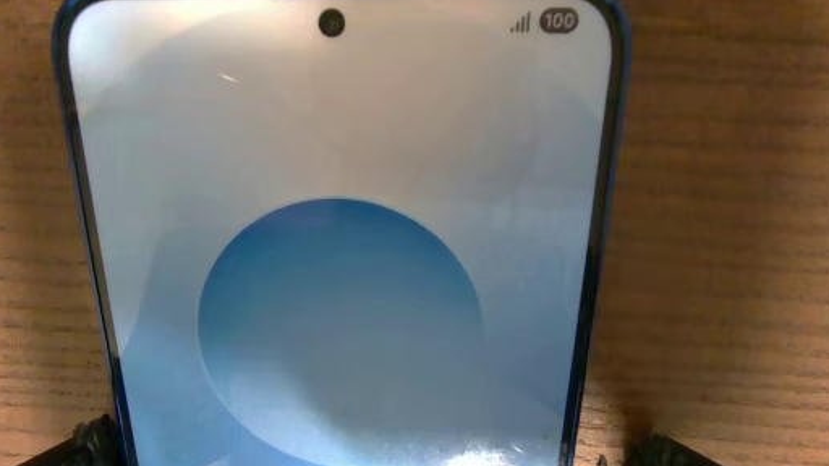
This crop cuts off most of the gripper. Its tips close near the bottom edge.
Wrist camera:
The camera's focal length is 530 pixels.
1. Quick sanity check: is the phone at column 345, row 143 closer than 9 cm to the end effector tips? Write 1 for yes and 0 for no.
1
